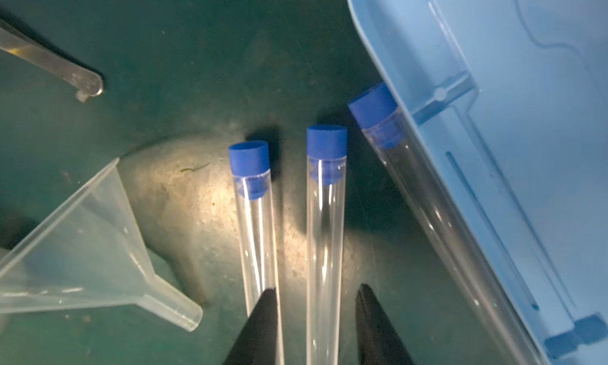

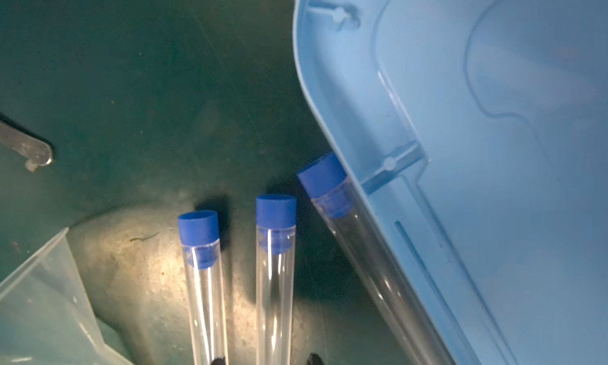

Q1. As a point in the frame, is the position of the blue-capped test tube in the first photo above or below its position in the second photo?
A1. above

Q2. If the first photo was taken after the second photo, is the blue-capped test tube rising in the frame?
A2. yes

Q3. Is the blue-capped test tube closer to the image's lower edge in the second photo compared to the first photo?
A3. yes

